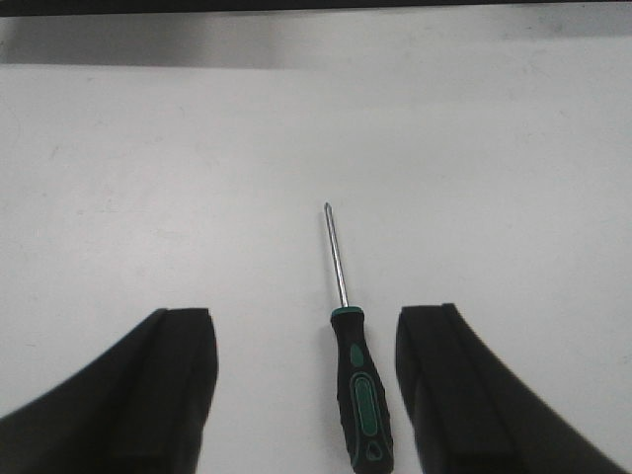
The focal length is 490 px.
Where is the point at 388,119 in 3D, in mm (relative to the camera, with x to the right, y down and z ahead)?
(83, -94, 481)

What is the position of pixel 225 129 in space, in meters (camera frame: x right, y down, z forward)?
(-0.076, -0.083, 0.471)

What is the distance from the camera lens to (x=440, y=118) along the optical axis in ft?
1.58

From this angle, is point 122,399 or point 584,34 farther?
point 584,34

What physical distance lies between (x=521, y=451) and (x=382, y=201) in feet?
1.21

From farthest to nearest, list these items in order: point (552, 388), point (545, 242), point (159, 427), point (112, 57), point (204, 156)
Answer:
point (112, 57) → point (204, 156) → point (545, 242) → point (552, 388) → point (159, 427)

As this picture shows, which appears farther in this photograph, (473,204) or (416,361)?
(473,204)

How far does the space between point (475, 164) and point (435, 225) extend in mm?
81

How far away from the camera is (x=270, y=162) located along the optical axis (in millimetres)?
451

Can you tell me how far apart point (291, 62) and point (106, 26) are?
21.4 centimetres

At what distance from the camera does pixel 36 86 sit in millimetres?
495

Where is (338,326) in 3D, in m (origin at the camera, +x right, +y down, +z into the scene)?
(0.024, 0.078, 0.342)

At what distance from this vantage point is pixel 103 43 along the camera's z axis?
53.2cm

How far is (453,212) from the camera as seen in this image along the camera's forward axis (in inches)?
16.72

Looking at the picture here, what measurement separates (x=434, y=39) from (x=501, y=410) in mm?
533

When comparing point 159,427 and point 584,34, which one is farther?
point 584,34

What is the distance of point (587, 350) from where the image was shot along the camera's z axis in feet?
1.19

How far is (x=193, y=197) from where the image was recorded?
1.405 ft

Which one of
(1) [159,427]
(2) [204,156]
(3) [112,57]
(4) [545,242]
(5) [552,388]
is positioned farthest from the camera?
(3) [112,57]

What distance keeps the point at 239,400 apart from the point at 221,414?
14mm

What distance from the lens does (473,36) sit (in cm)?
55.0

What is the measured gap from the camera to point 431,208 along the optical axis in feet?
1.40
